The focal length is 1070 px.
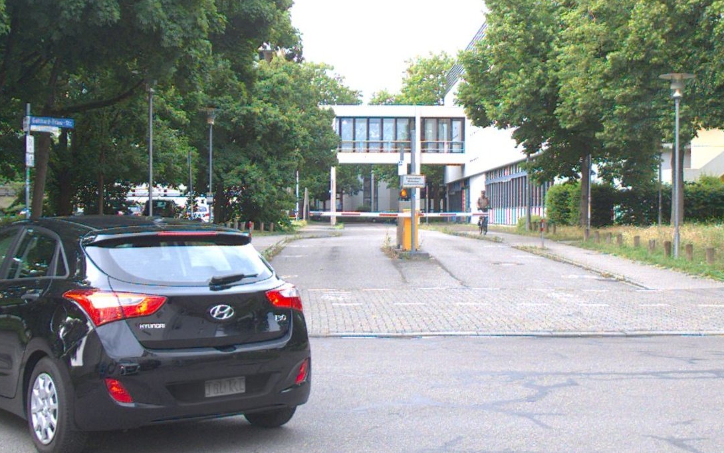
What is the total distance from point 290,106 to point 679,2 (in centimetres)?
2581

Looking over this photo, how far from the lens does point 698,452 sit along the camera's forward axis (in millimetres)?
6945

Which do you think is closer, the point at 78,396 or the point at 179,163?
the point at 78,396

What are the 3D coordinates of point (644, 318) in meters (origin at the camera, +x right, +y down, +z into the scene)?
(4.12, 1.28, 15.67)

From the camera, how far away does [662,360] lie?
11352 mm

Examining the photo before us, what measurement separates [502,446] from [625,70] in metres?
28.2

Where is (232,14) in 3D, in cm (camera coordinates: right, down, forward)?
(-341, -530, 2816)

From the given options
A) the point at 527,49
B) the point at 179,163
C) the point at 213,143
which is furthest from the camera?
the point at 213,143

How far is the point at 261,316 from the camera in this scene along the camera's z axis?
6.59m

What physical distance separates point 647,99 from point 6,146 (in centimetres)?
2183

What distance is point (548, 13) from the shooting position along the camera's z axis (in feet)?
133

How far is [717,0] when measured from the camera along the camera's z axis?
32.5 m

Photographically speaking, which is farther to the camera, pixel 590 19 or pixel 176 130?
pixel 176 130

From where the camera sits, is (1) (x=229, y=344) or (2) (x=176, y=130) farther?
(2) (x=176, y=130)

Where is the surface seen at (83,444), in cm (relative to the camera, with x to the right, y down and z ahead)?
(-165, 123, 638)

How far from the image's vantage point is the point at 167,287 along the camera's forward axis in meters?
6.45

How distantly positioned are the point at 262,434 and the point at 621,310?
428 inches

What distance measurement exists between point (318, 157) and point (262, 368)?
48739mm

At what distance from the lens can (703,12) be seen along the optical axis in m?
32.5

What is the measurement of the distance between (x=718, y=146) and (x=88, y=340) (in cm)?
5054

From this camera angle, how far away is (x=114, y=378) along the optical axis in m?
6.24

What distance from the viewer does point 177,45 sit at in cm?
2060

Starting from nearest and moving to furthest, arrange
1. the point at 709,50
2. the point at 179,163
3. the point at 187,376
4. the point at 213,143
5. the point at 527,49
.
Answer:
the point at 187,376 < the point at 709,50 < the point at 527,49 < the point at 179,163 < the point at 213,143
